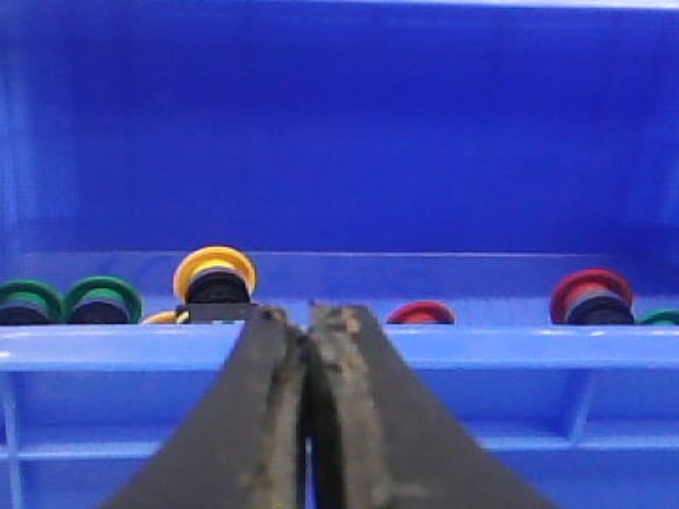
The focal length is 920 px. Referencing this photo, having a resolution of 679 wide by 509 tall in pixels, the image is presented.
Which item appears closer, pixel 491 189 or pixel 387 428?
pixel 387 428

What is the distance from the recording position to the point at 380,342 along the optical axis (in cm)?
10.8

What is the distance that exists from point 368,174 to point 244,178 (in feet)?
0.236

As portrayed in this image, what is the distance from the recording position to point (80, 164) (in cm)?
50.8

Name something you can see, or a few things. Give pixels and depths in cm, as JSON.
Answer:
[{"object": "red button", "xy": [589, 295], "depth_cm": 43.5}, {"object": "blue crate", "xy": [142, 349], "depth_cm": 20.6}, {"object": "yellow button", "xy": [212, 274], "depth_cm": 42.6}]

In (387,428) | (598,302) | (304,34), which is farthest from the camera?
(304,34)

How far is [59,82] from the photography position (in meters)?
0.482

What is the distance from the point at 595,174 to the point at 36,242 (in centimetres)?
32.8

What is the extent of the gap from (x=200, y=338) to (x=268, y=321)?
0.328 feet

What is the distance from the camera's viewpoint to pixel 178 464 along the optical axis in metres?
0.080

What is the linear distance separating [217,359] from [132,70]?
1.032ft

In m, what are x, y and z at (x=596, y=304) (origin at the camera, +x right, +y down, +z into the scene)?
(0.116, 0.022, 0.428)

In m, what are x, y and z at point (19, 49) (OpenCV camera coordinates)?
(-0.167, -0.106, 0.469)

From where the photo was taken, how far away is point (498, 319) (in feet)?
1.688

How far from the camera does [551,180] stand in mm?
552

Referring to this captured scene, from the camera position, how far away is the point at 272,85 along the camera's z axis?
499mm

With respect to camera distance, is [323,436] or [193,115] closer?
[323,436]

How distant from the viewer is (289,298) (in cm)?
51.6
